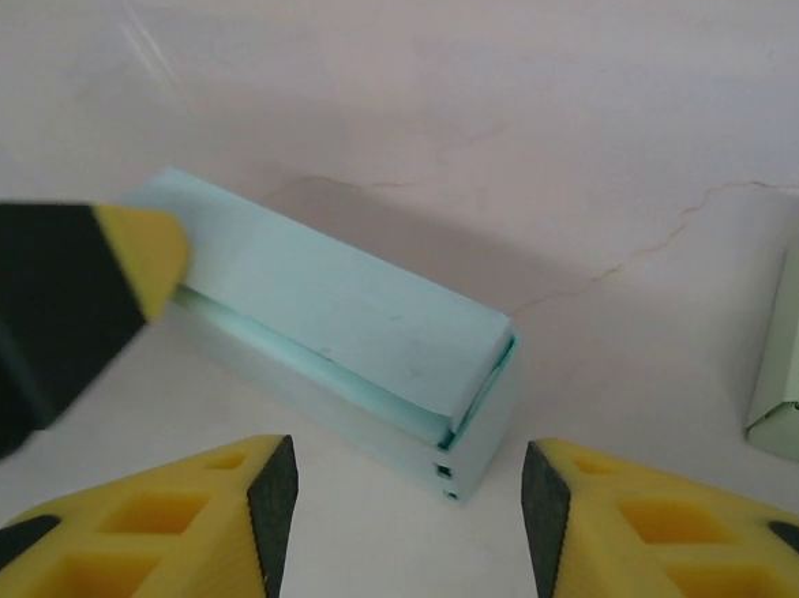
| jaw tip to the box near (394, 360) distance | 62 mm. |
